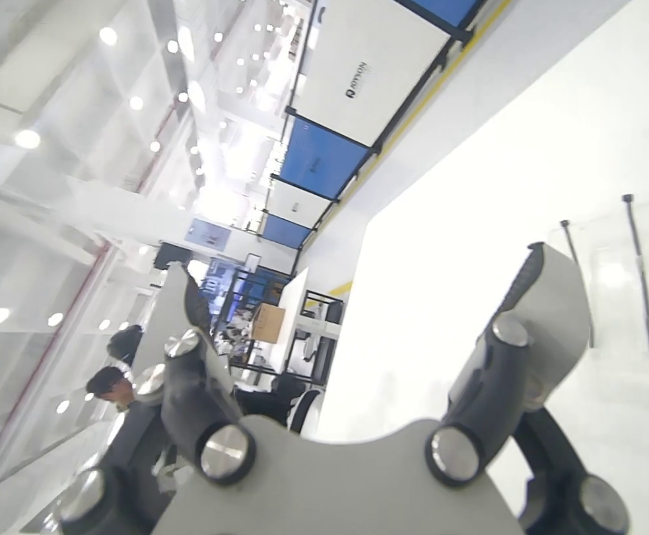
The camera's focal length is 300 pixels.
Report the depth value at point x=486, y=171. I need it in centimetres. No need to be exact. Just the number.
38
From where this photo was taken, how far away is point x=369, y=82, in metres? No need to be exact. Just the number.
2.46
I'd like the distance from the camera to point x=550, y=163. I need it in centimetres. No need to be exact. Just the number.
27
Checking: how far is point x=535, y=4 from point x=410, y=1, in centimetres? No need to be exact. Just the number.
82
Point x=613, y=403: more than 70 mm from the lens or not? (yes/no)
yes
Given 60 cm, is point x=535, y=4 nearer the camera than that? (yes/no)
no
